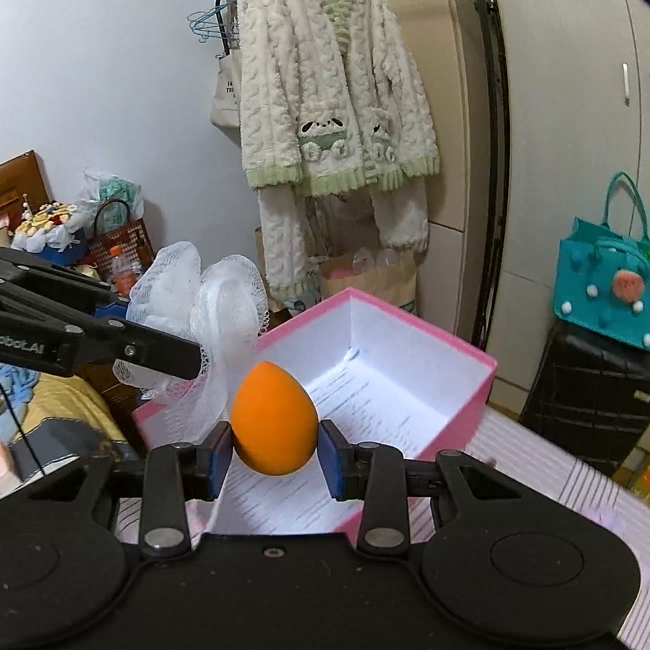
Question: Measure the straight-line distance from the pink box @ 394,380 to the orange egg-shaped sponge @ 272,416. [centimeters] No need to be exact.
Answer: 34 cm.

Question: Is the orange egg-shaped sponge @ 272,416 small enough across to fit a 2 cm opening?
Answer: No.

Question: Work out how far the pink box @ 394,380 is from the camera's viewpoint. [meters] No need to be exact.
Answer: 0.44 m.

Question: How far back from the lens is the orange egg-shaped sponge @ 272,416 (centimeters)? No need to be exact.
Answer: 14 cm.

